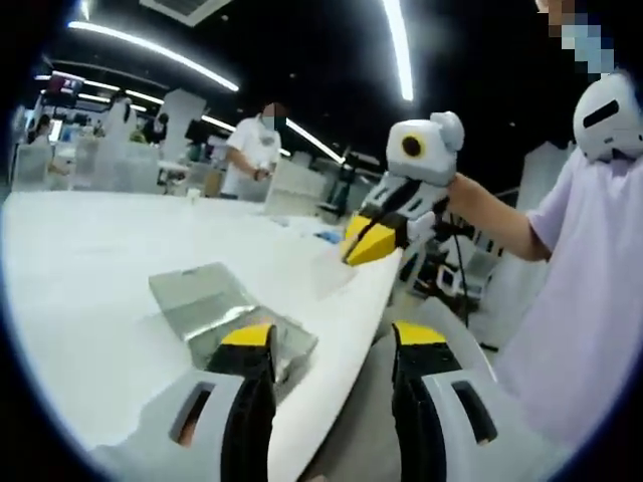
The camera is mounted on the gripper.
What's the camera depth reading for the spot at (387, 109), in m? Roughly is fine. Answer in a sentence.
The z-distance from the camera to the spot at (387, 109) is 3.4m.
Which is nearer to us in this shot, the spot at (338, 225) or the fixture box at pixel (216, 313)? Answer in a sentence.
From the camera's viewpoint, the closer of the spot at (338, 225) and the fixture box at pixel (216, 313) is the fixture box at pixel (216, 313).
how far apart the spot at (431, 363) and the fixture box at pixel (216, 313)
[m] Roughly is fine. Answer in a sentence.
A straight line from the spot at (431, 363) to the fixture box at pixel (216, 313) would be 0.3m long.
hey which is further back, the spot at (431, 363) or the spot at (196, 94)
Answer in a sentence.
Between the spot at (431, 363) and the spot at (196, 94), the greater distance from the camera belongs to the spot at (196, 94).
